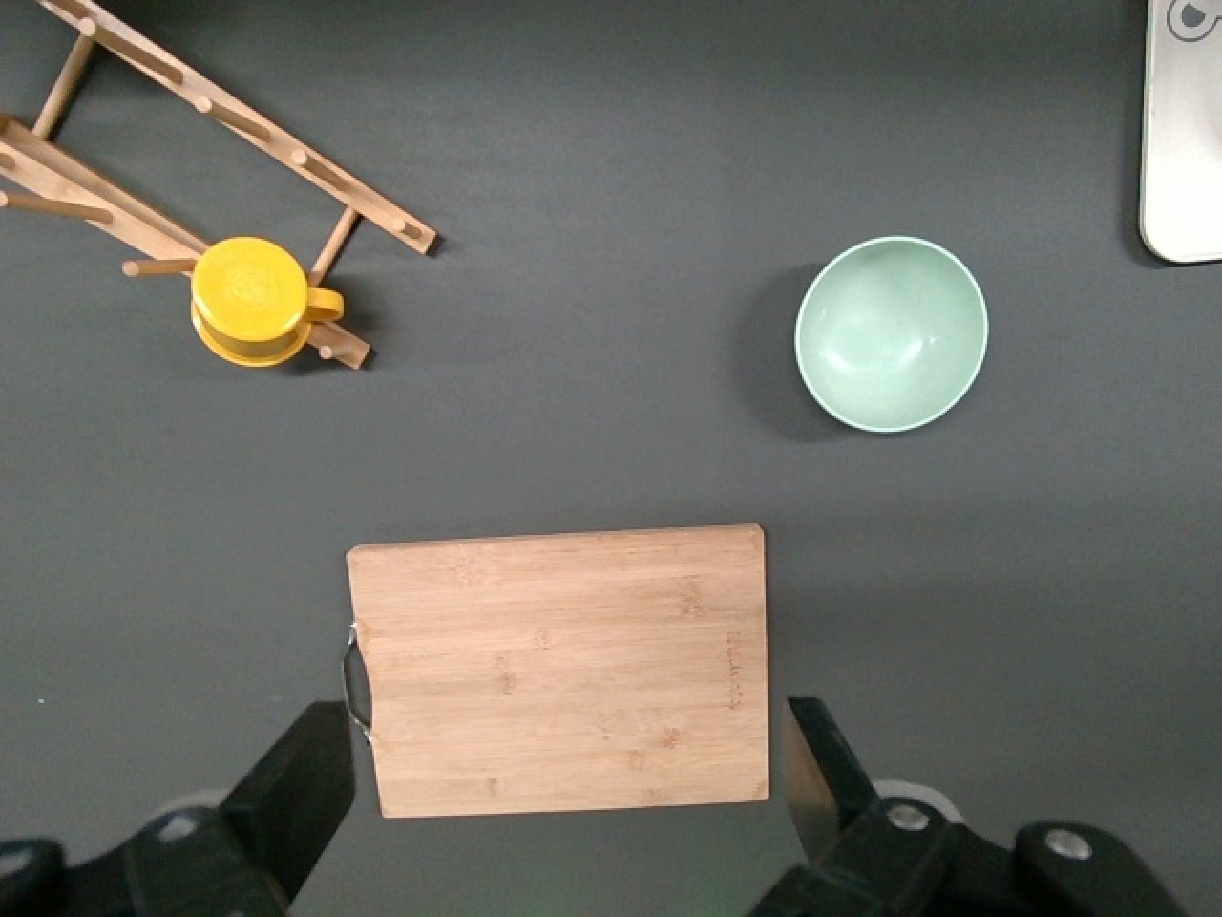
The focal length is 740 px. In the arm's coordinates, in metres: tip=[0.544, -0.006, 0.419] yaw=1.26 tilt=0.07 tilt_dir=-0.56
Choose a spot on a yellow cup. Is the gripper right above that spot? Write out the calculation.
Yellow cup: at (256, 306)
Where the gripper would land: (612, 463)
Offset right in the image: about -0.217 m
Offset up in the image: about 0.120 m
Image right, in the arm's axes = (cos(yaw), sin(yaw)) = (cos(1.26), sin(1.26)) = (0.306, 0.952)
Image up, in the arm's axes = (-sin(yaw), cos(yaw)) = (-0.952, 0.306)
Move = offset right * image right + offset up * image up = -0.217 * (0.306, 0.952) + 0.120 * (-0.952, 0.306) = (-0.181, -0.170) m
Target = tip + move = (0.544, -0.006) + (-0.181, -0.170) = (0.363, -0.176) m
Distance to move = sqrt((-0.181)^2 + (-0.170)^2) = 0.248 m
Lined up (within 0.02 m)? 0.248 >= 0.02, so no
